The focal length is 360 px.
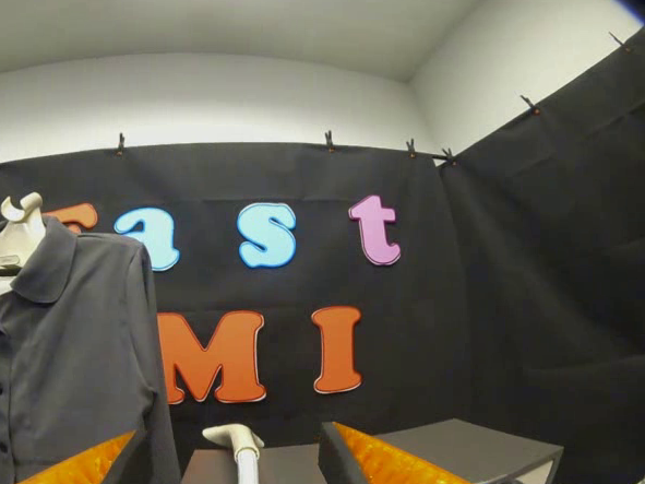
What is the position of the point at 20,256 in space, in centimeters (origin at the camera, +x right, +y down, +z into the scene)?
(-44.3, 0.8, 39.3)

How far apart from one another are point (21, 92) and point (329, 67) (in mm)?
2043

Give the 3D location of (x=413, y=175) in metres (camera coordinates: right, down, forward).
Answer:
(0.440, -0.365, 1.644)

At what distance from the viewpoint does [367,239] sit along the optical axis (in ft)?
4.513

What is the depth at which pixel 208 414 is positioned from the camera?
0.968 meters

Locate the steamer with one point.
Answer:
(235, 439)

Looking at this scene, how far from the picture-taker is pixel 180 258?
113.4 cm

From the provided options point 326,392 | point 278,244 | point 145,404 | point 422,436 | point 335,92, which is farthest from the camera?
point 335,92

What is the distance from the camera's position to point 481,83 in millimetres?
1775

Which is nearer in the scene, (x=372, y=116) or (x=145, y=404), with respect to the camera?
(x=145, y=404)

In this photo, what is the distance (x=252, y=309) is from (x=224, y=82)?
158.7 cm

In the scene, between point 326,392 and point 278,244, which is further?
point 278,244

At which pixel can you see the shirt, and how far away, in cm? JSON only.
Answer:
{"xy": [35, 372], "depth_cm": 31.8}

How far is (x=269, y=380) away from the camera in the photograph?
106.7 cm

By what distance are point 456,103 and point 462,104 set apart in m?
0.059

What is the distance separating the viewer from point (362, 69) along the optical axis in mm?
2365

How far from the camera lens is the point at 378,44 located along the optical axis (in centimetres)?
213.0

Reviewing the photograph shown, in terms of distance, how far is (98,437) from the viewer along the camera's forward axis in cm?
30.4

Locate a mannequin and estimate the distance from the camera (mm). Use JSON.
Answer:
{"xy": [13, 235], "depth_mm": 411}

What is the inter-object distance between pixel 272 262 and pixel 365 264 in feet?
1.144
